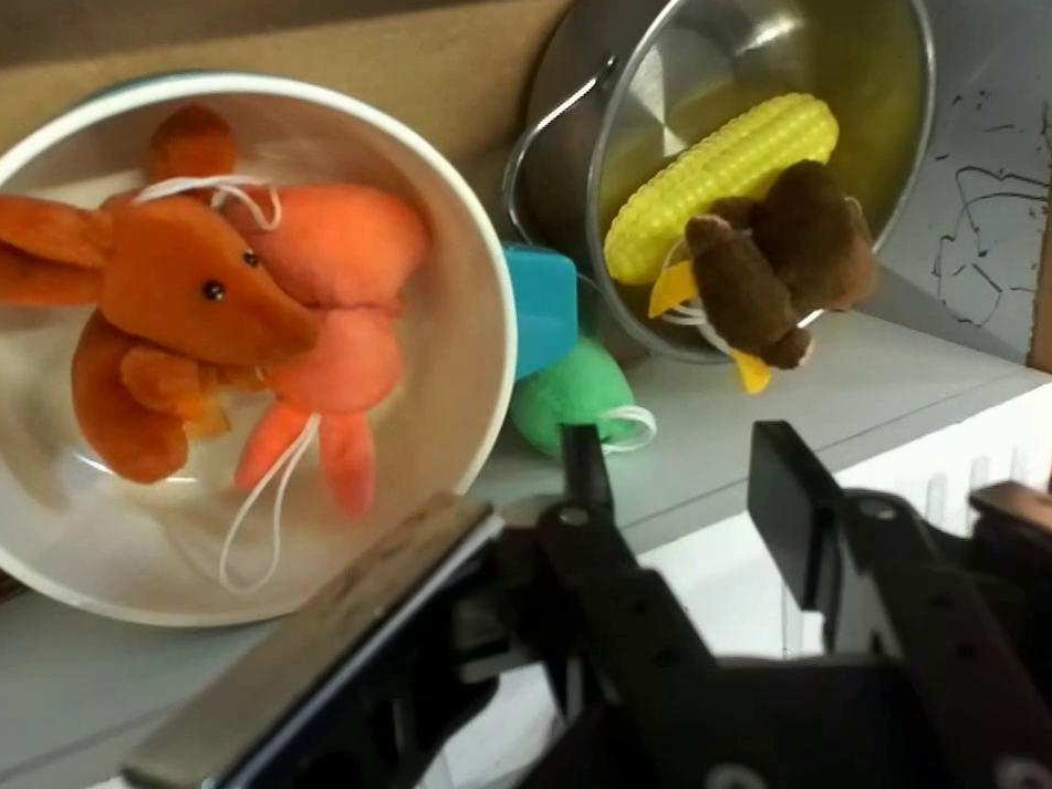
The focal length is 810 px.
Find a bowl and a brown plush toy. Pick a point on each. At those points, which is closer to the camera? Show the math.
Bowl: at (111, 541), depth ≈ 18.7 cm
Brown plush toy: at (784, 259), depth ≈ 23.6 cm
Depths: 18.7 < 23.6
Closer to the camera: bowl
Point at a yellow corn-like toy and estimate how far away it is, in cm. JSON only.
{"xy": [780, 134], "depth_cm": 25.8}
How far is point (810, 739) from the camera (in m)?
0.082
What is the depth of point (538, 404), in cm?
23.2
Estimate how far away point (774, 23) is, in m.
0.249
